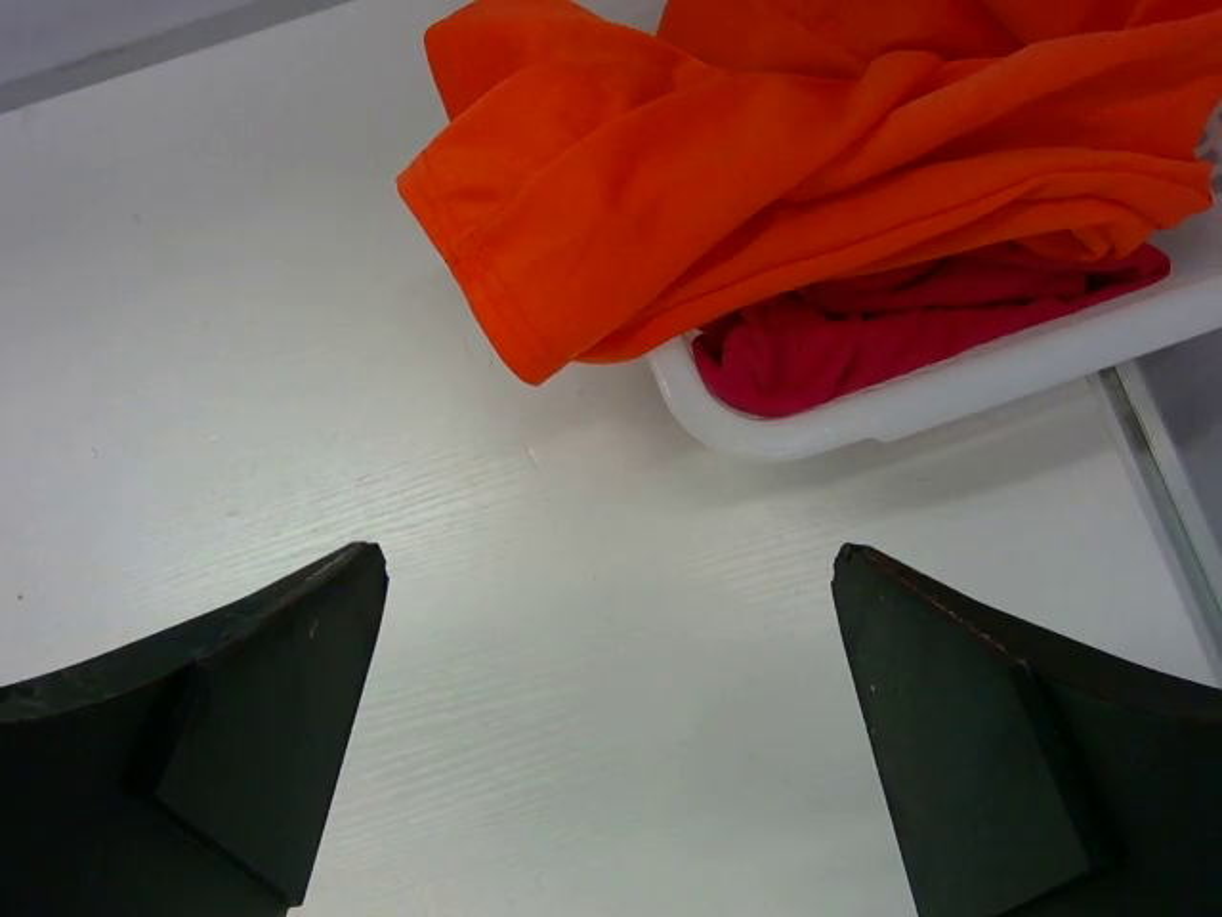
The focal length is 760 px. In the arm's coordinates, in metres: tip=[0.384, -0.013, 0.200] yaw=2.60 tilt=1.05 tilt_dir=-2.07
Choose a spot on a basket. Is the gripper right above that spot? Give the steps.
Basket: at (917, 390)
Spot straight below the gripper: (647, 587)
Offset right in the picture ≈ 0.094 m
Offset up in the picture ≈ 0.060 m
Picture right, in the arm's axes = (cos(yaw), sin(yaw)) = (cos(2.60), sin(2.60)) = (-0.857, 0.516)
Picture up, in the arm's axes = (-sin(yaw), cos(yaw)) = (-0.516, -0.857)
Move = offset right * picture right + offset up * picture up = 0.094 * (-0.857, 0.516) + 0.060 * (-0.516, -0.857) = (-0.112, -0.003) m
Target = tip + move = (0.384, -0.013) + (-0.112, -0.003) = (0.272, -0.016) m
Distance to move = sqrt((-0.112)^2 + (-0.003)^2) = 0.112 m
Lined up (within 0.02 m)? 0.112 >= 0.02, so no
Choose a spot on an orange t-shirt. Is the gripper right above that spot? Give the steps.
Orange t-shirt: at (764, 153)
Spot straight below the gripper: (647, 587)
Offset right in the picture ≈ 0.045 m
Offset up in the picture ≈ 0.136 m
Picture right, in the arm's axes = (cos(yaw), sin(yaw)) = (cos(2.60), sin(2.60)) = (-0.857, 0.516)
Picture up, in the arm's axes = (-sin(yaw), cos(yaw)) = (-0.516, -0.857)
Move = offset right * picture right + offset up * picture up = 0.045 * (-0.857, 0.516) + 0.136 * (-0.516, -0.857) = (-0.109, -0.093) m
Target = tip + move = (0.384, -0.013) + (-0.109, -0.093) = (0.275, -0.106) m
Distance to move = sqrt((-0.109)^2 + (-0.093)^2) = 0.143 m
Lined up (within 0.02 m)? 0.143 >= 0.02, so no
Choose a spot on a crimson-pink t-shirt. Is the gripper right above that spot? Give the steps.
Crimson-pink t-shirt: at (900, 325)
Spot straight below the gripper: (647, 587)
Offset right in the picture ≈ 0.099 m
Offset up in the picture ≈ 0.093 m
Picture right, in the arm's axes = (cos(yaw), sin(yaw)) = (cos(2.60), sin(2.60)) = (-0.857, 0.516)
Picture up, in the arm's axes = (-sin(yaw), cos(yaw)) = (-0.516, -0.857)
Move = offset right * picture right + offset up * picture up = 0.099 * (-0.857, 0.516) + 0.093 * (-0.516, -0.857) = (-0.133, -0.029) m
Target = tip + move = (0.384, -0.013) + (-0.133, -0.029) = (0.251, -0.042) m
Distance to move = sqrt((-0.133)^2 + (-0.029)^2) = 0.136 m
Lined up (within 0.02 m)? 0.136 >= 0.02, so no
